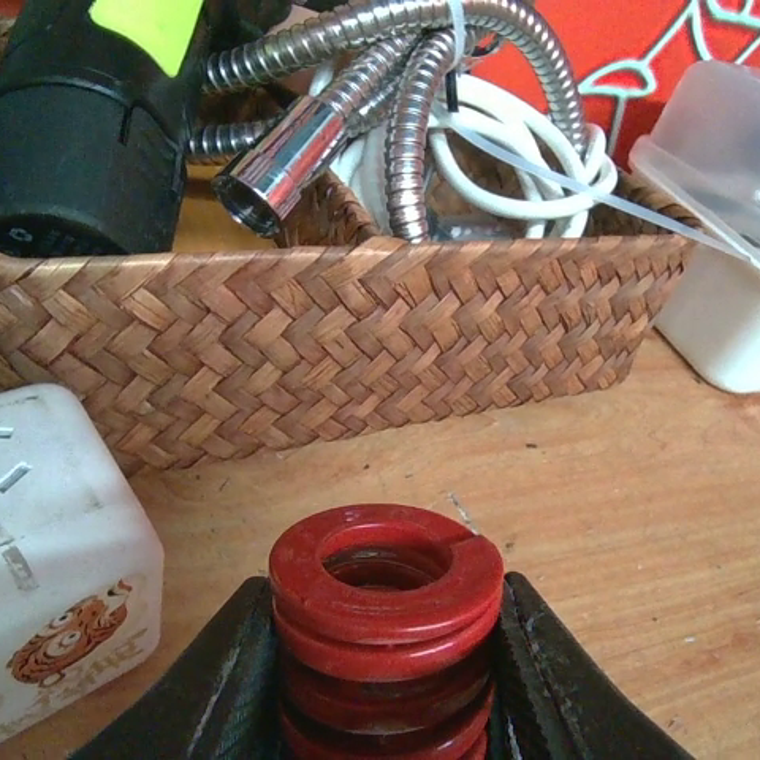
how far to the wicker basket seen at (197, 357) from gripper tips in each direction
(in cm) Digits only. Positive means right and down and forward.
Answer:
(-5.3, -0.5, 8.7)
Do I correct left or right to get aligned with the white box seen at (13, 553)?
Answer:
left
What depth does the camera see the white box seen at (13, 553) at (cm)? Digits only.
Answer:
11.8
